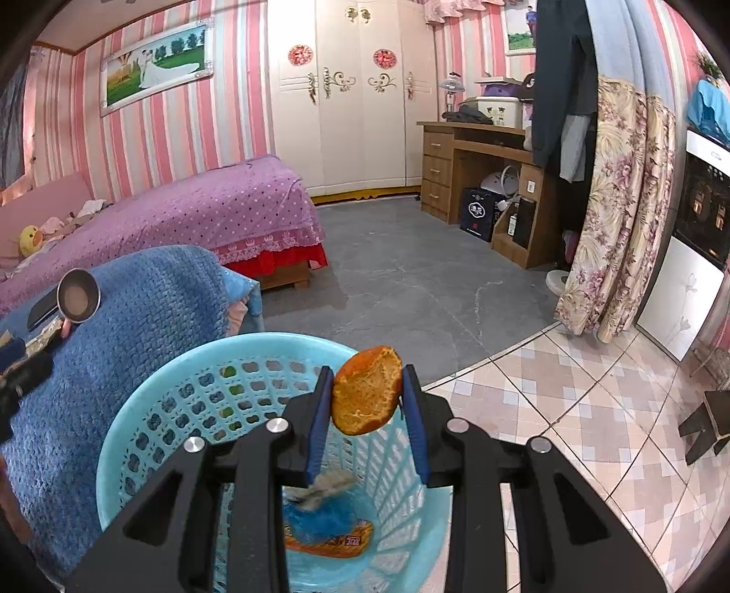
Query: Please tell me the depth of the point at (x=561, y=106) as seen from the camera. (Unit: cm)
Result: 70.8
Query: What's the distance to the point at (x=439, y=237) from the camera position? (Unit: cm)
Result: 167.4
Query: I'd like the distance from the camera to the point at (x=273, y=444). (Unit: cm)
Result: 6.6
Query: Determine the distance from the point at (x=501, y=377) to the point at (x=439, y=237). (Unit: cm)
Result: 109.4
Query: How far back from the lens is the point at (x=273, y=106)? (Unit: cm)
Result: 176.7
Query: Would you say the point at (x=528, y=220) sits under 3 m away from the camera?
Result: yes
